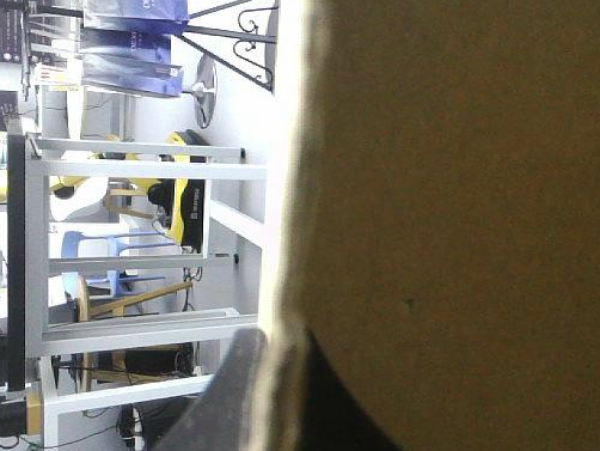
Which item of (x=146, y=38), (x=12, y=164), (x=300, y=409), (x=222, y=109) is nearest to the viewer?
(x=300, y=409)

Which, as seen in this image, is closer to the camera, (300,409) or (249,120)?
(300,409)

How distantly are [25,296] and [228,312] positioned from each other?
4.224 feet

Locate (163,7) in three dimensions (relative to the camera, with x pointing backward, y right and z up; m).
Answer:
(-2.461, -0.576, 0.917)

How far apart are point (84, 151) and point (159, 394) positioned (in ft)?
4.995

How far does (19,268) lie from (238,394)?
2055 mm

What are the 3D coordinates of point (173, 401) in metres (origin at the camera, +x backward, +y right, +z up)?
(-2.633, -0.562, -0.784)

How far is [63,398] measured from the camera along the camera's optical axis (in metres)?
2.116

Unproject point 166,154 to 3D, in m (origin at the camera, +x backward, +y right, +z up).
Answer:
(-3.471, -0.791, 0.420)

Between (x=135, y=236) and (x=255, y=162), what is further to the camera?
(x=135, y=236)

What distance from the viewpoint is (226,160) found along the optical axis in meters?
3.485

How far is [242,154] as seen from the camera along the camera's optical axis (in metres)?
3.377

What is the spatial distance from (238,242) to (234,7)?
4.208 feet

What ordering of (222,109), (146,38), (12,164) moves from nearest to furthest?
(12,164) < (146,38) < (222,109)

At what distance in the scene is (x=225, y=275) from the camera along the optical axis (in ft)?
11.736

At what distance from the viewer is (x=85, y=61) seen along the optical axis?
99.44 inches

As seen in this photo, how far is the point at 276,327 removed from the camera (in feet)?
0.384

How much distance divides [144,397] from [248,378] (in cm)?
230.6

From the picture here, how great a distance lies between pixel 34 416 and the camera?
6.938 ft

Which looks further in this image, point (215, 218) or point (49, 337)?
point (215, 218)

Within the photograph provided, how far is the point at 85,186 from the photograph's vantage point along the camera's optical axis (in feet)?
15.417

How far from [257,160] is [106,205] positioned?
265.5 cm

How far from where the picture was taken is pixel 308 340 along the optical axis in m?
0.109
